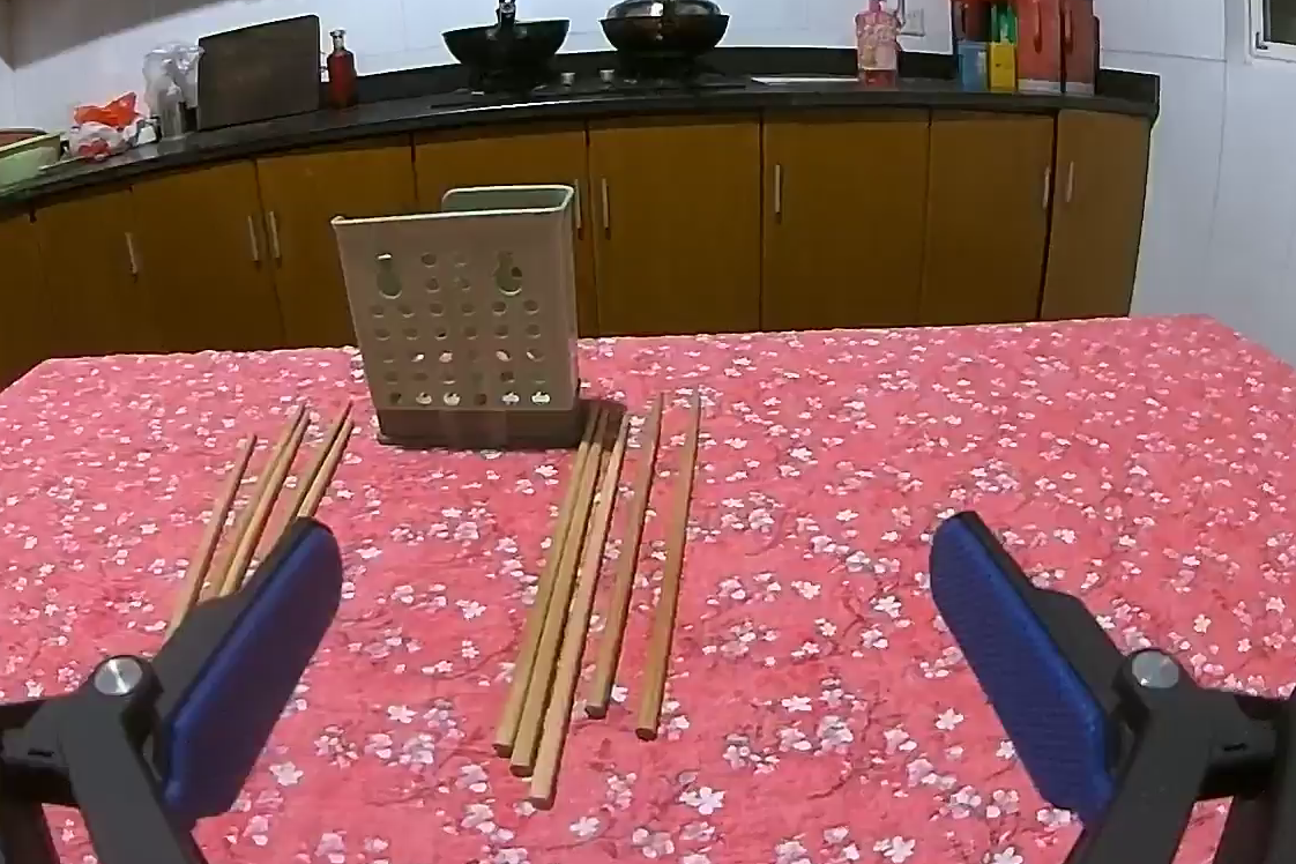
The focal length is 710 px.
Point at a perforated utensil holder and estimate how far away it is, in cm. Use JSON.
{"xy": [466, 296], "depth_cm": 37.9}
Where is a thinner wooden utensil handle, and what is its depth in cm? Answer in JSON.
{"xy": [690, 452], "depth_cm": 40.0}
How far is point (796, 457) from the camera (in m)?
0.393
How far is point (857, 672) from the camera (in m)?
0.241
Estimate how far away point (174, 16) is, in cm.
173.2
